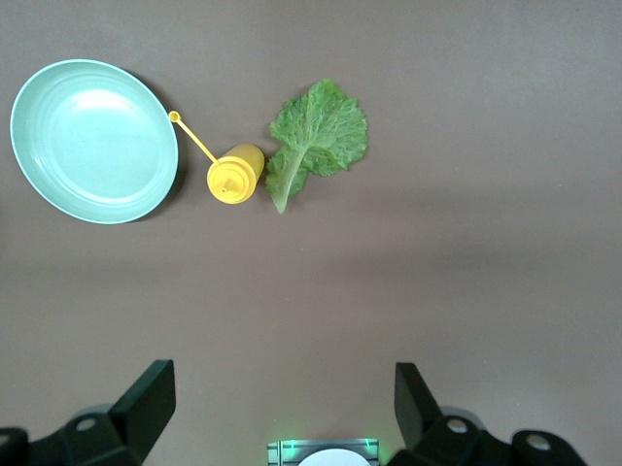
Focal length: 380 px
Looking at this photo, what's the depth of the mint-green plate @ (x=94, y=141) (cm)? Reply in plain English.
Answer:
I'd say 47.8 cm.
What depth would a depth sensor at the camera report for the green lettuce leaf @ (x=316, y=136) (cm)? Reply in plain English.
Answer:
It's roughly 47.3 cm from the lens.
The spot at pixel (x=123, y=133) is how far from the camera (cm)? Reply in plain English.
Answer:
I'd say 47.7 cm.
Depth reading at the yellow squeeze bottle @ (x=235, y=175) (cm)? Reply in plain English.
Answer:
Roughly 35.6 cm.
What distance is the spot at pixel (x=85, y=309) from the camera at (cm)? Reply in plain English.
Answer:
Roughly 55.8 cm.
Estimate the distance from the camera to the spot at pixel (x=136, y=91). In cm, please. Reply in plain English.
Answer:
Roughly 45.5 cm from the viewpoint.
